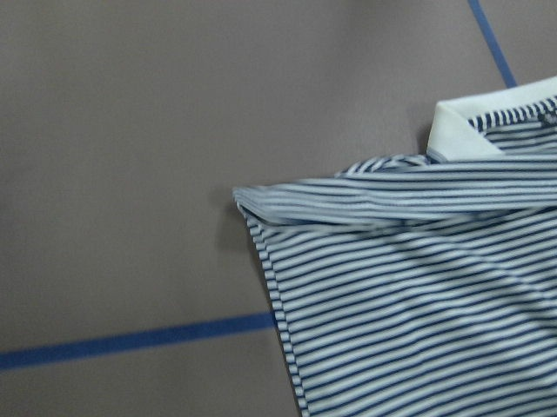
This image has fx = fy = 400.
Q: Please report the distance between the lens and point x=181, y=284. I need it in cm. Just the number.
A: 23.8
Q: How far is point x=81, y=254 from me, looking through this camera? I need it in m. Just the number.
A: 0.239
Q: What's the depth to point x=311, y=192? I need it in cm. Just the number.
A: 26.0
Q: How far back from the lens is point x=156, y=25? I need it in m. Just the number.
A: 0.302
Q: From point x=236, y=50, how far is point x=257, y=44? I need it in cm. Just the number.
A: 1.7
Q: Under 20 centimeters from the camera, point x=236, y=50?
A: No
